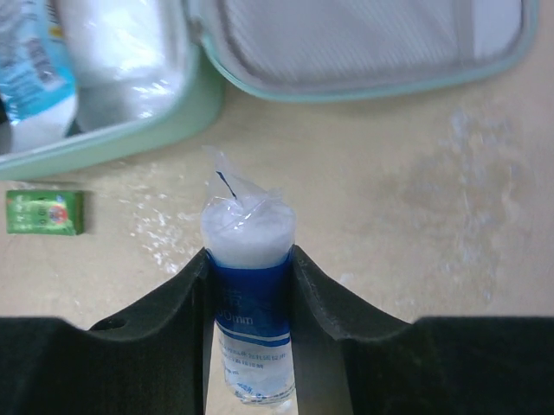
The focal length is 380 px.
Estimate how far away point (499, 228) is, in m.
0.274
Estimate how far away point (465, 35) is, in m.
0.235
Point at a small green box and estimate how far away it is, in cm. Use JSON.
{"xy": [42, 211], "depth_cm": 28.9}
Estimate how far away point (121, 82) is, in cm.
24.6
